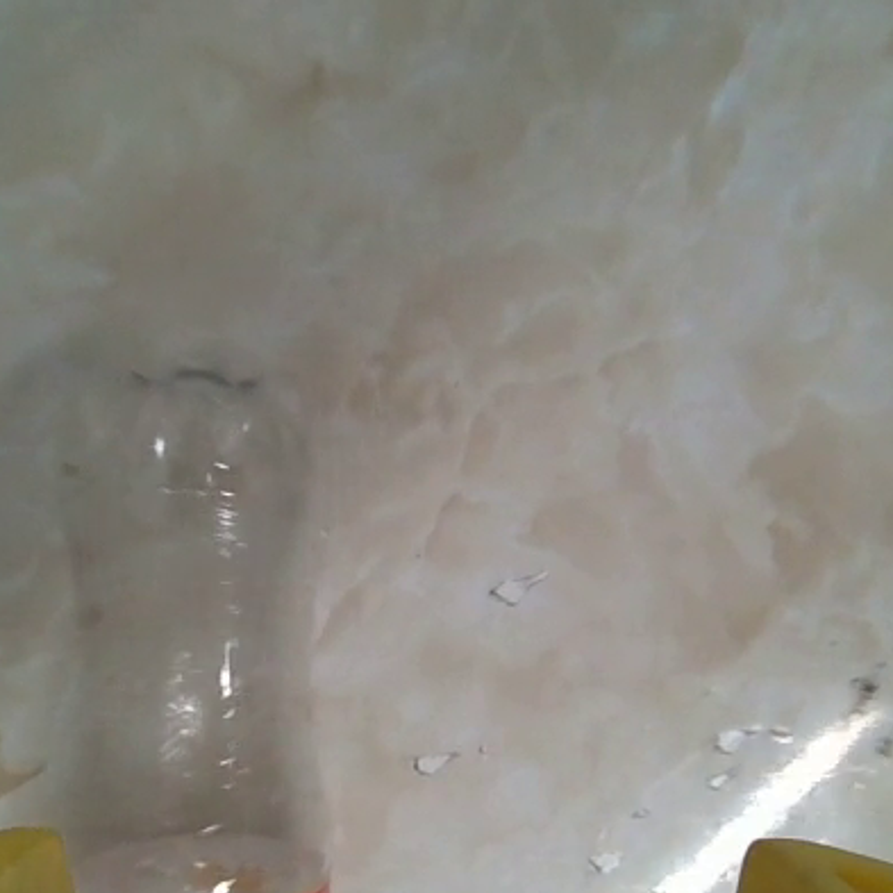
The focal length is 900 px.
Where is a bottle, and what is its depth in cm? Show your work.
Position in the image: (221, 562)
Endpoints: (73, 729), (307, 729)
Apparent size = 307 - 73 = 234 px
Real size ≈ 6.4 cm
Distance = focal length × real size / apparent size = 900 × 6.4 / 234 = 24.6 cm
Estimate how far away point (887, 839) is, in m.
0.243
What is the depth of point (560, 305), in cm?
24.9
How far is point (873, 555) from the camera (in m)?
0.247
